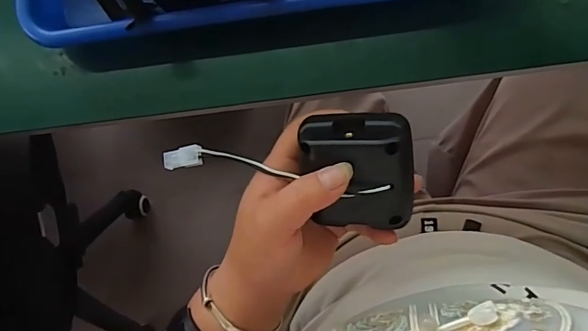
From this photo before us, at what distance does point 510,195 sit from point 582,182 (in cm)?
6.5

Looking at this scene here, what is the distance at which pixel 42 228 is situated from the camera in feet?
2.006

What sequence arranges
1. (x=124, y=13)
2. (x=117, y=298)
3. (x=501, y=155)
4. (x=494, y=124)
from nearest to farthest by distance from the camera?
(x=124, y=13)
(x=501, y=155)
(x=494, y=124)
(x=117, y=298)

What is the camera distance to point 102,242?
123.5 centimetres

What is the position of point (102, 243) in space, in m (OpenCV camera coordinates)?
(-0.527, 0.215, 1.238)

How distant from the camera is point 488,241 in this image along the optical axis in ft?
1.235

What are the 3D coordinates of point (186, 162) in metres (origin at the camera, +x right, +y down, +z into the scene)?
(-0.068, -0.002, 0.282)

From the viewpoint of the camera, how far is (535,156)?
0.468 m

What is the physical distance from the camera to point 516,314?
22.2cm

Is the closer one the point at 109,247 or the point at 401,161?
the point at 401,161

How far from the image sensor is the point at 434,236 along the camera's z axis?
15.14 inches

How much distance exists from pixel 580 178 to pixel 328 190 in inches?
12.79

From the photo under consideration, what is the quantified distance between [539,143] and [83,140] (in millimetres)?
824

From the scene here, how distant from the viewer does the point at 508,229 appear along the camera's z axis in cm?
38.7

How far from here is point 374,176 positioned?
250 millimetres

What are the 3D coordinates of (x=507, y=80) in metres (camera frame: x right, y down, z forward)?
(0.262, -0.104, 0.549)

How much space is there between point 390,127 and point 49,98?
243 millimetres

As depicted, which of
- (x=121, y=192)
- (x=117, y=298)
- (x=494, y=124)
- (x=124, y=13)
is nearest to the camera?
(x=124, y=13)

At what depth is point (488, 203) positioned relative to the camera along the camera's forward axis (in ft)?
1.525

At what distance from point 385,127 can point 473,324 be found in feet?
0.362

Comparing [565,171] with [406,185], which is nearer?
[406,185]

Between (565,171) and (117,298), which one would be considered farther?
(117,298)

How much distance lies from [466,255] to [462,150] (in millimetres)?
247
